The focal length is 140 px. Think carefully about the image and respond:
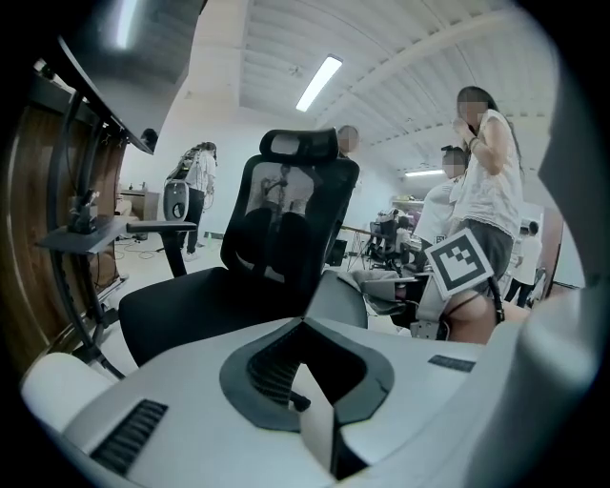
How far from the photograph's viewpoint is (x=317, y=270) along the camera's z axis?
47.5 cm

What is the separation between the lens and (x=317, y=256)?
0.47 metres

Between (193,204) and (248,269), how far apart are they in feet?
4.47

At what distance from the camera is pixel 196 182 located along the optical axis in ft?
4.38

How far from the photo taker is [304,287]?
485 millimetres

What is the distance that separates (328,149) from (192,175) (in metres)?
1.62

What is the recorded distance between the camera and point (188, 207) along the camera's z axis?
1269 millimetres

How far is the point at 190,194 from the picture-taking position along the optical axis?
1.26 metres

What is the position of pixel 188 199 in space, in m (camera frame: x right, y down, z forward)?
(-1.217, -0.446, 1.222)

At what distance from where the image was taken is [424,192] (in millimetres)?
4004

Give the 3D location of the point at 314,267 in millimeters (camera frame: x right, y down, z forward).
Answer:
(29, 84, 478)

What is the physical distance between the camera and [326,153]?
0.48m

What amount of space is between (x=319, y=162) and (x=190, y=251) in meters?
2.06

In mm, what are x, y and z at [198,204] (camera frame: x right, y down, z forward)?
(-1200, -429, 1377)

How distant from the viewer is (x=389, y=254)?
8.277 ft
